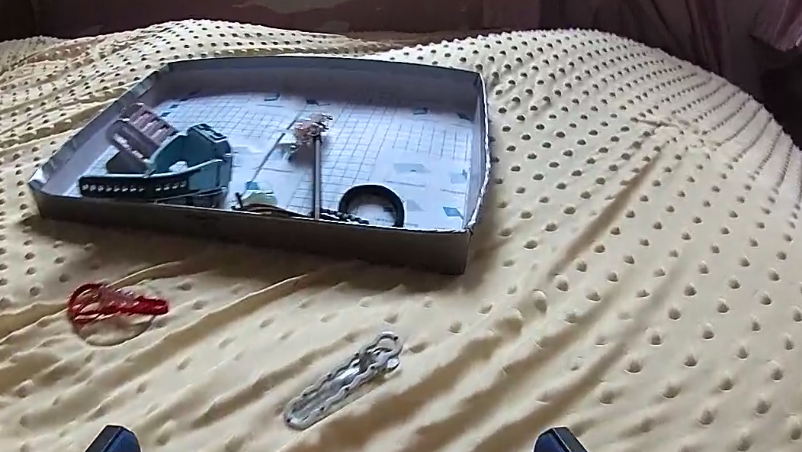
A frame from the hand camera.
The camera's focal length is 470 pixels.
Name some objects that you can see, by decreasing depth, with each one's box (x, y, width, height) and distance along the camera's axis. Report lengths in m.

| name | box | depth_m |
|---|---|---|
| gray shallow box | [29, 56, 461, 218] | 0.378 |
| black round ring | [338, 184, 68, 44] | 0.306 |
| red hair clip | [67, 282, 102, 46] | 0.250 |

